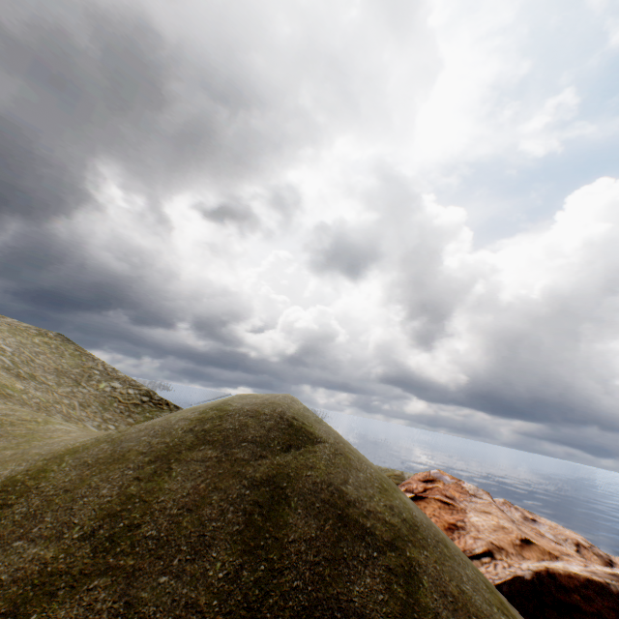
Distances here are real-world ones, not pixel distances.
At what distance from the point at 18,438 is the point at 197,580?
10366mm

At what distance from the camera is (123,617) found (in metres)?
4.83

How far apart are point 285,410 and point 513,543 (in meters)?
12.9

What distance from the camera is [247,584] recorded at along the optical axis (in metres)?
5.46

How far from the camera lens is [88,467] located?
7.86m

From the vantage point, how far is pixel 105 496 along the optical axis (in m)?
6.91

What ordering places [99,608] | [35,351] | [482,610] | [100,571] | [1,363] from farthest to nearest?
[35,351] > [1,363] > [482,610] > [100,571] > [99,608]

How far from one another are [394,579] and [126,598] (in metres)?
4.86

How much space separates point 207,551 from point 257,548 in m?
0.95

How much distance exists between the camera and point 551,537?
32094mm

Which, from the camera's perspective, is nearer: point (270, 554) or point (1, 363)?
point (270, 554)

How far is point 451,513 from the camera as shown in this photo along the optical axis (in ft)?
55.2

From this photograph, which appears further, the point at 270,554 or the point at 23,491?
the point at 23,491

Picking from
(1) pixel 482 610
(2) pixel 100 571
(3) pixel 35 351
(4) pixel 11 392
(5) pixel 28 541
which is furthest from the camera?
(3) pixel 35 351

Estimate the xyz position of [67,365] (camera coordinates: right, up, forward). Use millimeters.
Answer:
(-25172, -5778, 32156)

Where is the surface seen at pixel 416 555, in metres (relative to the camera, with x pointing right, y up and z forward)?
(2.40, -5.52, 6.95)

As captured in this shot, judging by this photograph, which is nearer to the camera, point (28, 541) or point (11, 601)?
point (11, 601)

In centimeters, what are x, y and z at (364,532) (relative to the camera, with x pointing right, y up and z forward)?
(122, -498, 691)

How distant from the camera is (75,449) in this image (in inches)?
347

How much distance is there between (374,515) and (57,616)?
20.0 feet

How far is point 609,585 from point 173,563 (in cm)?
1711

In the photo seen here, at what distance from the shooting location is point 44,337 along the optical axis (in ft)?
116

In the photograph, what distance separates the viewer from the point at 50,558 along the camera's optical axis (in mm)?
5574
